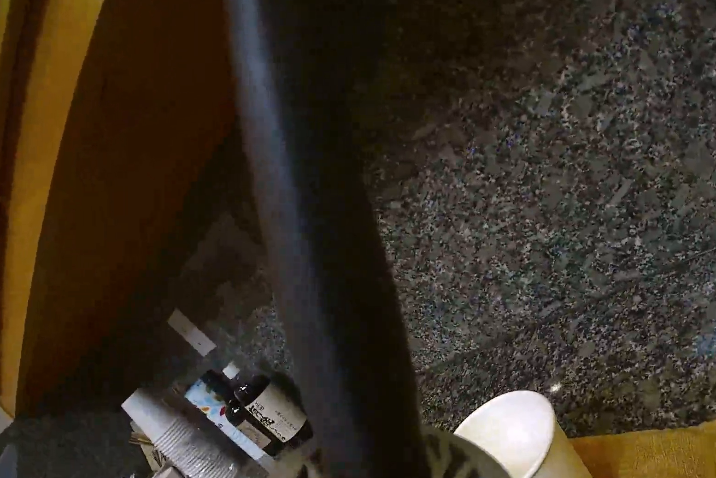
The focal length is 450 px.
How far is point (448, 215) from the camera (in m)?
0.531
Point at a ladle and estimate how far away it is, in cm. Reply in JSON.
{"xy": [311, 208], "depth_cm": 7.6}
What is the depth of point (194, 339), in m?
0.926
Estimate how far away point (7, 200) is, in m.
0.381
